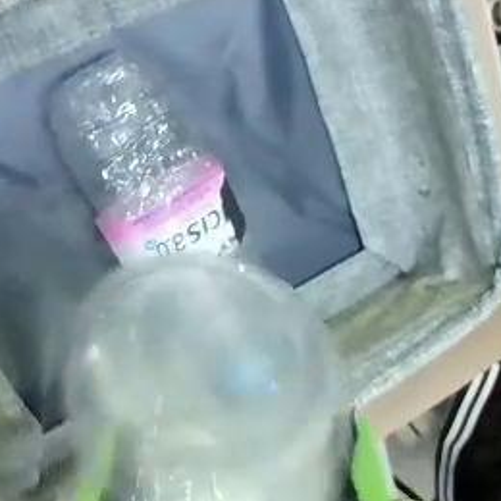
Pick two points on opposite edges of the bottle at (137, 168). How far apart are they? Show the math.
Physical size ≈ 5.0 cm
Edges: (85, 195), (192, 142)
Size in pixels = √((192 − 85)² + (195 − 142)²) = 119 px
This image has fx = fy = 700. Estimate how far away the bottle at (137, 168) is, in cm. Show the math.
Depth = focal length × physical size ÷ size in pixels = 700 × 5.0 ÷ 119 = 29.4 cm
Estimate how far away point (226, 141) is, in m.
0.337
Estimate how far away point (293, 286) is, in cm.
37.3
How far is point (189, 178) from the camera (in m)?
0.284
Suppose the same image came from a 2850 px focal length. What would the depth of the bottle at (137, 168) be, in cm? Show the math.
Depth = focal length × physical size ÷ size in pixels = 2850 × 5.0 ÷ 119 = 119.7 cm
